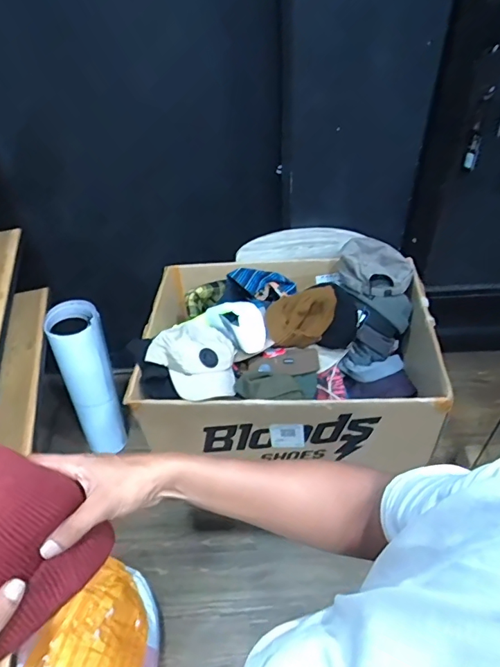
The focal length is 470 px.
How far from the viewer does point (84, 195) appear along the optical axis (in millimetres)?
1580

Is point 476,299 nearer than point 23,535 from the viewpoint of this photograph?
No

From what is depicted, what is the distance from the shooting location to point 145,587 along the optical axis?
131.9cm

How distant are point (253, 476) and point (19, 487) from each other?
0.22m

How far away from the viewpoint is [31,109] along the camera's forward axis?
1392 mm

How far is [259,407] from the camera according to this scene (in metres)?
1.00

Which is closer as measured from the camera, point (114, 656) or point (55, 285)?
point (114, 656)

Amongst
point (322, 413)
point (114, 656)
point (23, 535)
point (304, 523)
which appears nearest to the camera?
point (23, 535)

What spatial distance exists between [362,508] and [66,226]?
146.8cm

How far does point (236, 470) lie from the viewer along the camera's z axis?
491 mm

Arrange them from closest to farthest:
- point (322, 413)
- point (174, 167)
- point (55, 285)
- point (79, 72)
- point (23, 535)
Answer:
point (23, 535), point (322, 413), point (79, 72), point (174, 167), point (55, 285)

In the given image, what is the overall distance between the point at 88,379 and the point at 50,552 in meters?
1.15

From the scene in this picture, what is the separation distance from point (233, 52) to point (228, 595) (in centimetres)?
157.0

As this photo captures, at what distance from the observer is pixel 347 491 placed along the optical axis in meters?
0.49

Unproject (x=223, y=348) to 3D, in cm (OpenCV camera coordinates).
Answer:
(-6.3, 3.5, 111.4)

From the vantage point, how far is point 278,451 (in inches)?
44.09

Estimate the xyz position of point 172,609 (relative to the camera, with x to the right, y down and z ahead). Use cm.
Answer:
(-23.6, 83.7, 141.6)

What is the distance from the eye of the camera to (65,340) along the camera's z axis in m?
1.40

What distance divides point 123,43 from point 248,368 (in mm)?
987

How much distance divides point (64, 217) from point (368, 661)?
5.239ft

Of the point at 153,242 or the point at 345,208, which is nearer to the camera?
the point at 345,208

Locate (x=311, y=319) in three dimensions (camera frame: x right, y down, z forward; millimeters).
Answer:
(151, -34, 1156)

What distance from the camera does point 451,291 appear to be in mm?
1711
